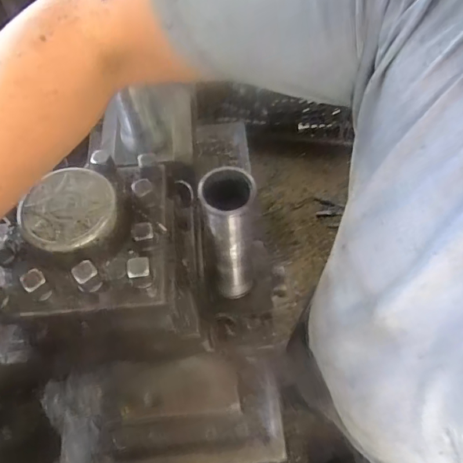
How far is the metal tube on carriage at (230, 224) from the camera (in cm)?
48.1
